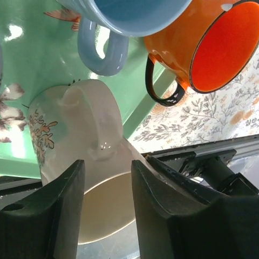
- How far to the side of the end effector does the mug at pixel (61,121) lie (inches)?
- 1.7 in left.
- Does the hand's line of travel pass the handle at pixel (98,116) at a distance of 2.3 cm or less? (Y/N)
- Y.
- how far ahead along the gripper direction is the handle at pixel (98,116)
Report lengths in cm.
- Approx. 3.1 cm.
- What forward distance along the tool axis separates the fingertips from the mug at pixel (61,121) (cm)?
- Approx. 5.3 cm.
